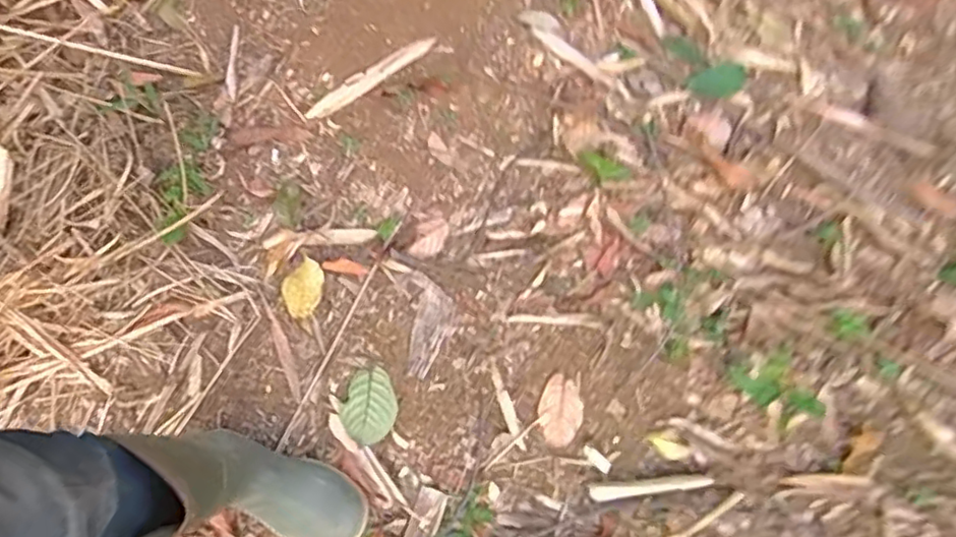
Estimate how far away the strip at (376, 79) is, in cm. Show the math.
Opposite edges: (305, 118), (435, 37)
True span ≈ 26.4 cm
Apparent span = √((435 - 305)² + (118 - 37)²) = 153 px
Focal length ≈ 620 px
Depth = focal length · true span / apparent span = 620 · 26.4 / 153 = 107.0 cm
